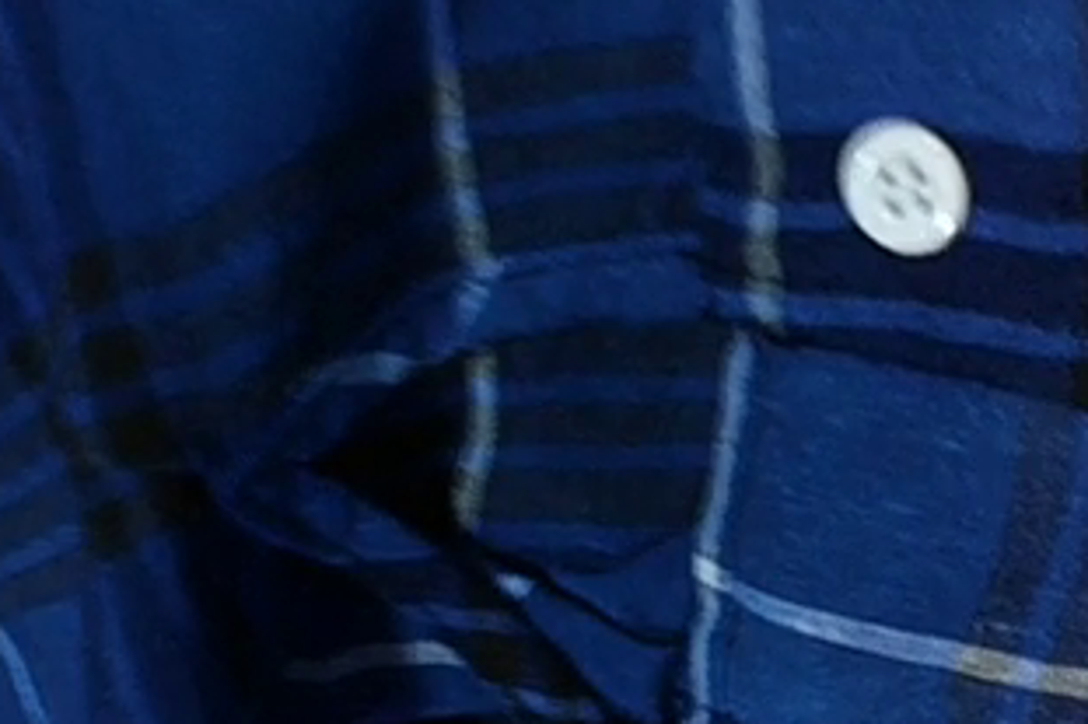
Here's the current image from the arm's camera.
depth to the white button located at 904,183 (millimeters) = 112
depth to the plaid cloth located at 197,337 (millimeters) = 124
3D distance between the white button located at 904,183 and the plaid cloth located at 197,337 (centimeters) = 7.4
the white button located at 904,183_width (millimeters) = 14
